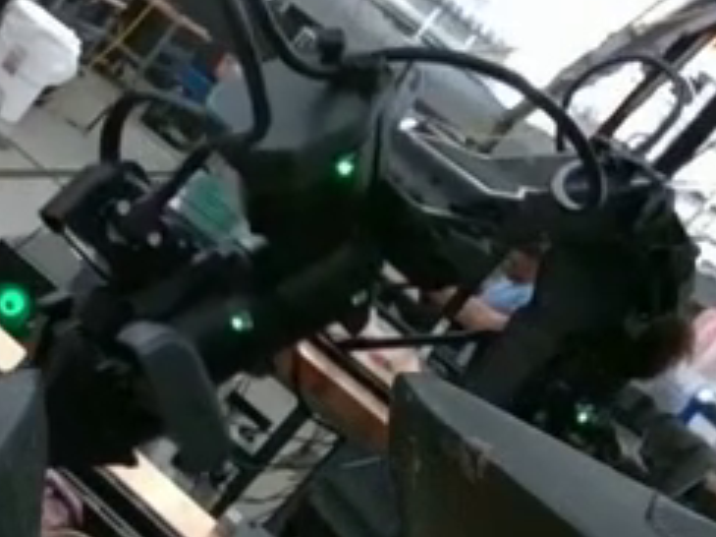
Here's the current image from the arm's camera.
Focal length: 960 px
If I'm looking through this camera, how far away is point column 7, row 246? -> around 222.5 cm
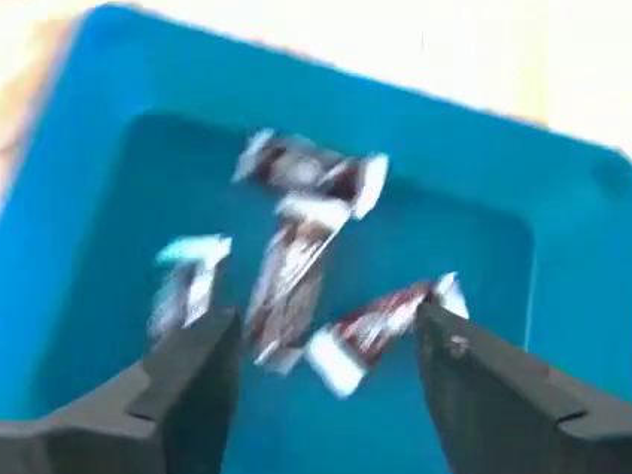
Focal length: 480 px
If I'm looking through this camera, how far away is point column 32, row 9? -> around 25.9 cm
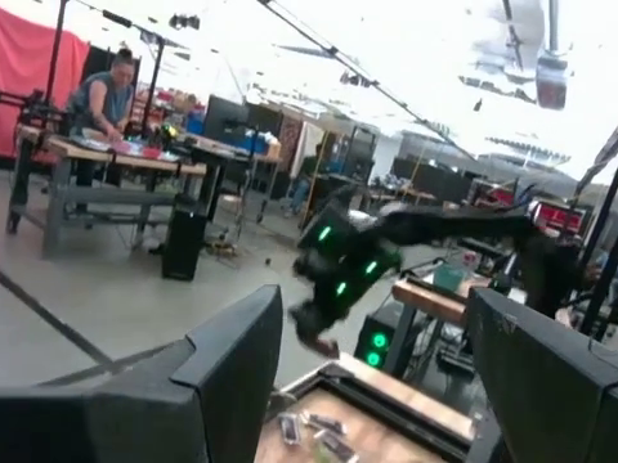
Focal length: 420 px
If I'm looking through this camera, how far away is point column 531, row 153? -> around 470.8 cm
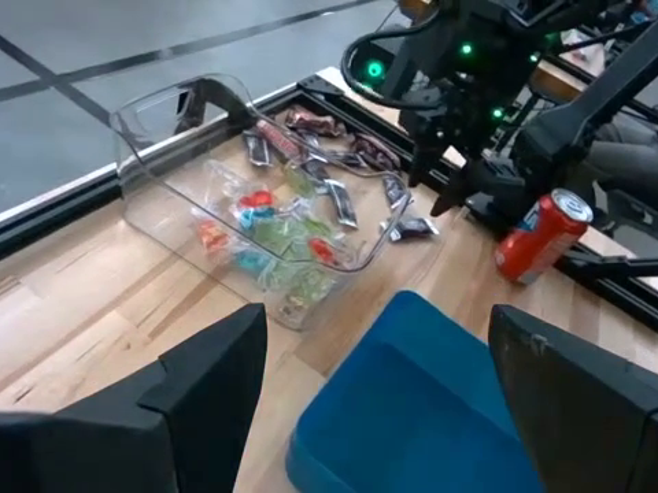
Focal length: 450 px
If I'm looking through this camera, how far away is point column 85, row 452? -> around 4.2 cm
